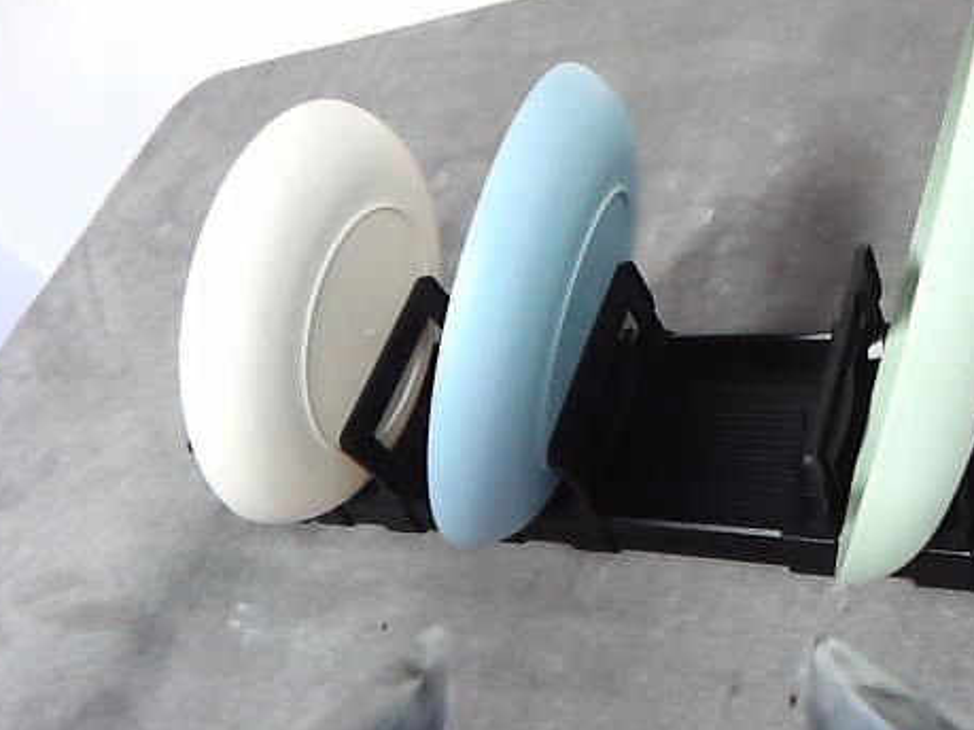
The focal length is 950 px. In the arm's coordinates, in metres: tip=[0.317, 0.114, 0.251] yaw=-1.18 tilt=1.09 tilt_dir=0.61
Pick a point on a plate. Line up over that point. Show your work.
Plate: at (319, 236)
Going straight down, the gripper lands: below the picture
Error right in the picture: about -0.169 m
Error up in the picture: about 0.262 m
Picture right, in the arm's axes = (cos(yaw), sin(yaw)) = (cos(-1.18), sin(-1.18)) = (0.381, -0.925)
Picture up, in the arm's axes = (-sin(yaw), cos(yaw)) = (0.925, 0.381)
Move = error right * picture right + error up * picture up = -0.169 * (0.381, -0.925) + 0.262 * (0.925, 0.381) = (0.178, 0.256) m
Goal = tip + move = (0.317, 0.114) + (0.178, 0.256) = (0.495, 0.370) m
Distance to move = sqrt(0.178^2 + 0.256^2) = 0.312 m
Lined up to begin with (within 0.02 m)? 0.312 >= 0.02, so no
